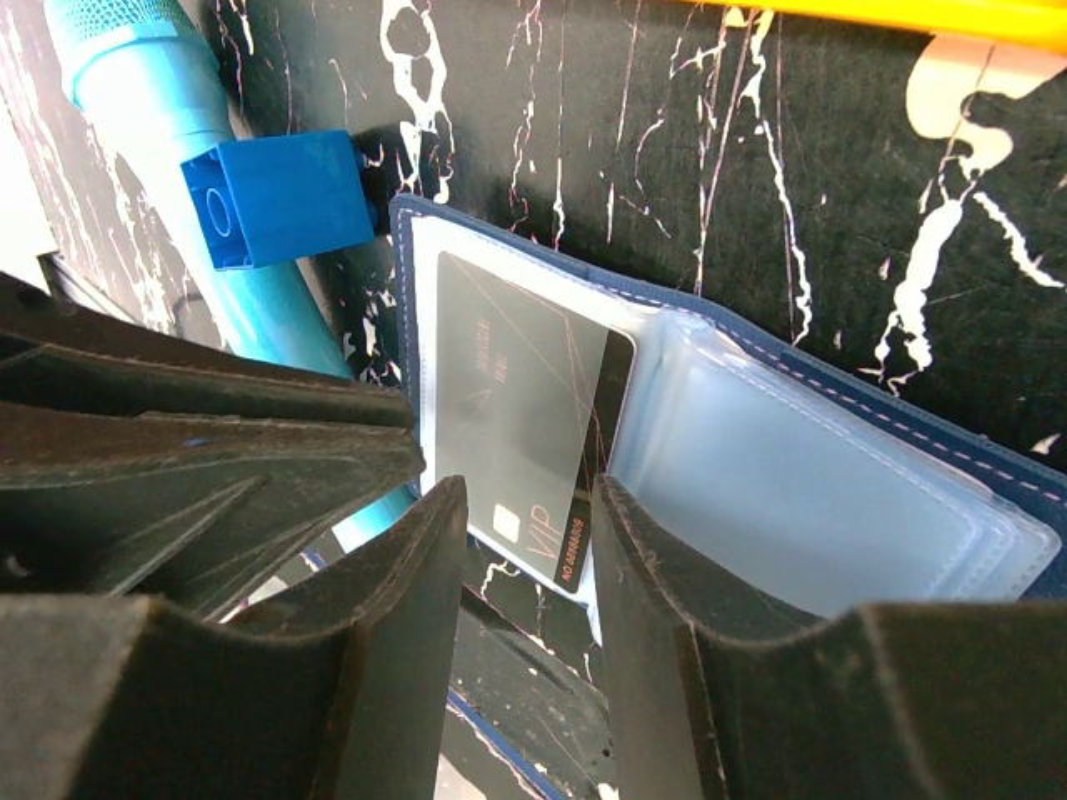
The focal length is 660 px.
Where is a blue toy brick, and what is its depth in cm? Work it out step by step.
Position in the image: (275, 199)
Edge pixels: (198, 214), (361, 179)
Size in the image = √((361 - 198)² + (214 - 179)²) = 167 px
Actual size ≈ 4.8 cm
Depth = focal length × actual size / size in the image = 660 × 4.8 / 167 = 19.0 cm
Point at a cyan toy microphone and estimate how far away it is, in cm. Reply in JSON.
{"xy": [142, 85], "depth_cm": 20.8}
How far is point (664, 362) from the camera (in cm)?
12.6
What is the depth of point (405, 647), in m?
0.081
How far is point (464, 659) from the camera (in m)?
0.280
